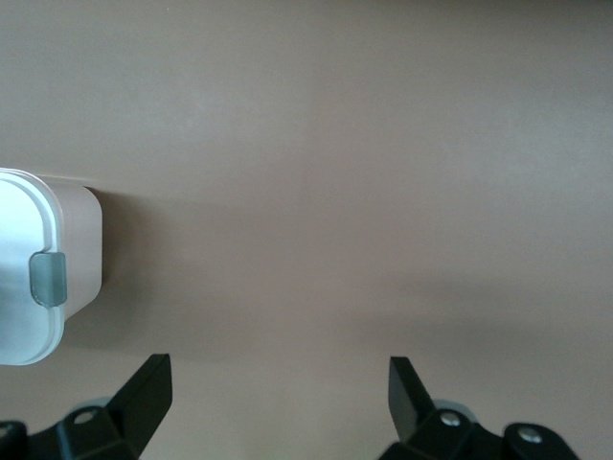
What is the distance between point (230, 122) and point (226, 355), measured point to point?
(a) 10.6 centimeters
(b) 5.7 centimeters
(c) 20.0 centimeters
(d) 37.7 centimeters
d
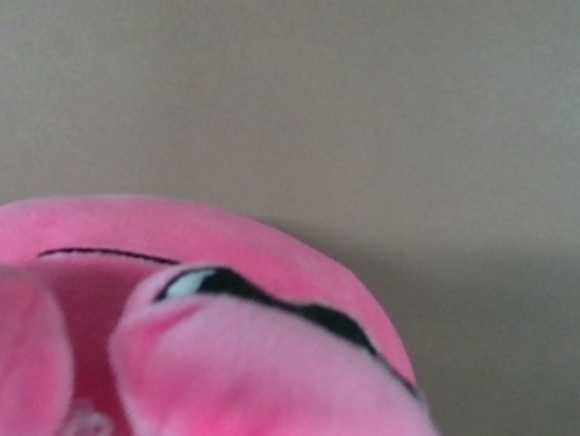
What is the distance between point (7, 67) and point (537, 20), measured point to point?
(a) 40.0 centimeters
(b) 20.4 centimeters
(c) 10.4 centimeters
b
